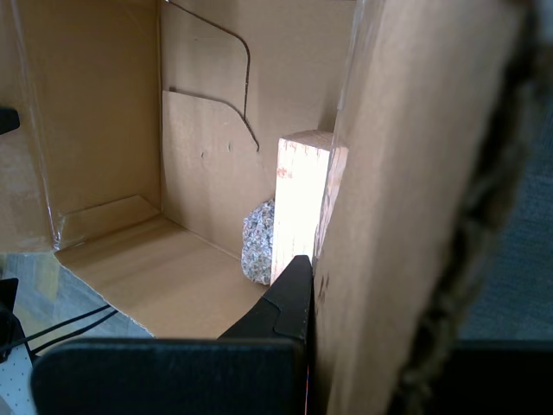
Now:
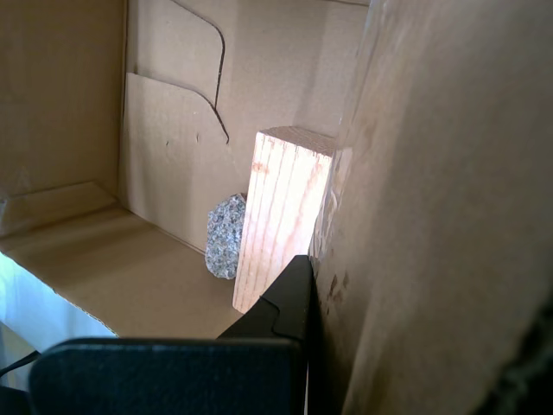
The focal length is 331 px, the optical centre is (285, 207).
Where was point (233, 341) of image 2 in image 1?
on the gripper
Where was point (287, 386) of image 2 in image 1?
on the gripper
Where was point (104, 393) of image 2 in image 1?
on the gripper
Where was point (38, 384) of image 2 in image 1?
on the gripper
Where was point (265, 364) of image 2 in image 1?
on the gripper
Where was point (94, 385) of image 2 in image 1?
on the gripper
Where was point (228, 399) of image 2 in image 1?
on the gripper
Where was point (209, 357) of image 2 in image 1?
on the gripper
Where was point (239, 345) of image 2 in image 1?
on the gripper
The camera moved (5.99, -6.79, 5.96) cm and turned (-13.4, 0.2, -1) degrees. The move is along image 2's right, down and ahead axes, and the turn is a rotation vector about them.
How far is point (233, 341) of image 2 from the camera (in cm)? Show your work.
Match in image 1: it moves with the camera, so can't triangulate
Depth by eye ≈ 3.4 cm
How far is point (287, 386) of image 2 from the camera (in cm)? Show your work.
Match in image 1: it moves with the camera, so can't triangulate
Depth by eye ≈ 3.4 cm
